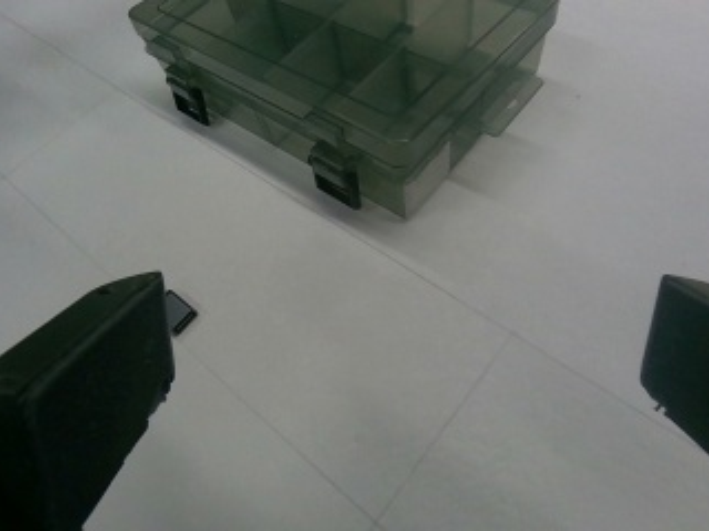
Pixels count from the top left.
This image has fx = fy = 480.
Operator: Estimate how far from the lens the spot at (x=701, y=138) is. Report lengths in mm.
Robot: 235
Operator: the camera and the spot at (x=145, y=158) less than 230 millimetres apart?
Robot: No.
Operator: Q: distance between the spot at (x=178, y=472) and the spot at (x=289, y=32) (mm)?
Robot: 250
